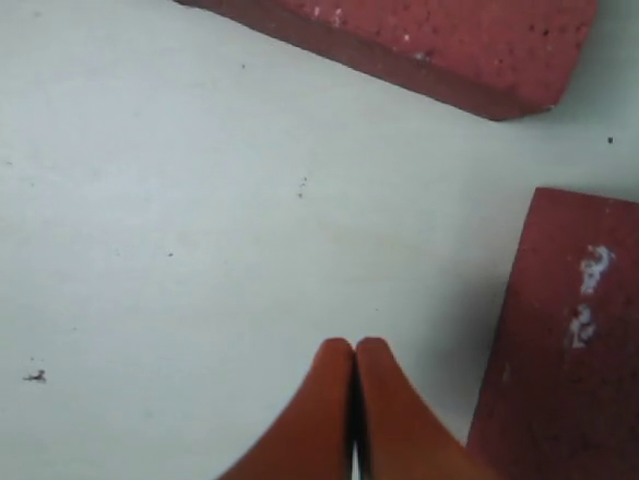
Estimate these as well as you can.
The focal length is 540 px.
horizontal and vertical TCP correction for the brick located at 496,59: Right by 0.03 m and up by 0.07 m
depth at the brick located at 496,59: 0.12 m
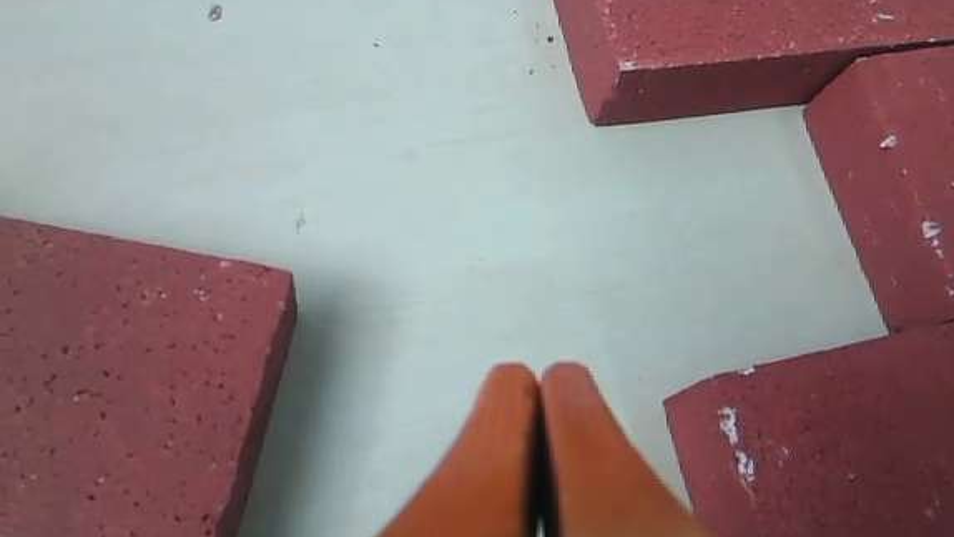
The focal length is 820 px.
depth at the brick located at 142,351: 0.25 m
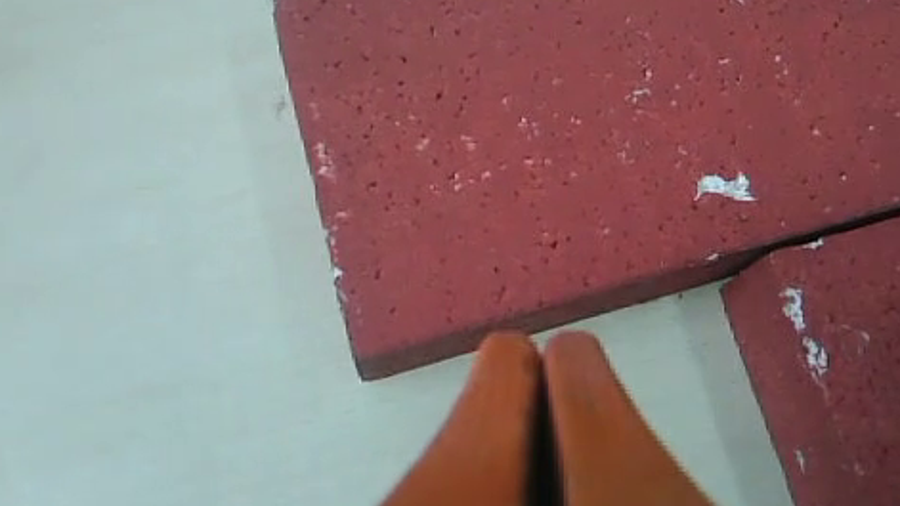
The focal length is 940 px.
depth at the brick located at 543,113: 0.28 m
